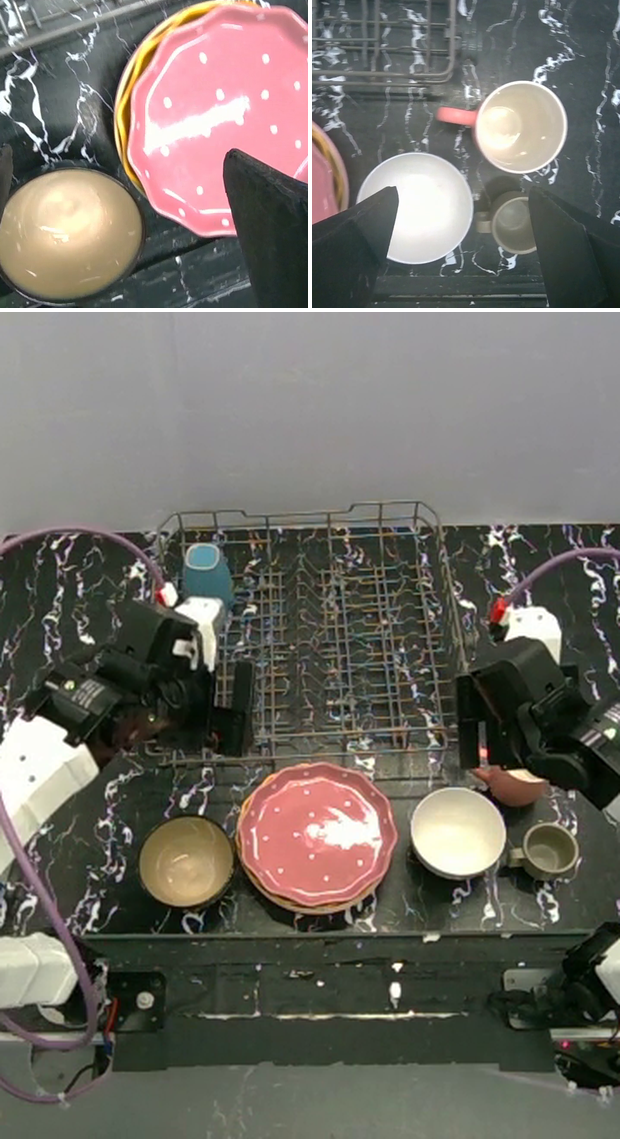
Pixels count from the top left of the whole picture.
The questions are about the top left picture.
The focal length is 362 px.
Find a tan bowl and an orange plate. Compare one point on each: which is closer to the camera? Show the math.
Tan bowl: at (68, 234), depth ~ 34.0 cm
Orange plate: at (125, 95), depth ~ 28.2 cm
Comparison: 28.2 < 34.0
Closer to the camera: orange plate
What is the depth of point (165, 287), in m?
0.40
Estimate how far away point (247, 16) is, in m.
0.28
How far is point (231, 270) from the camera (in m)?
0.41
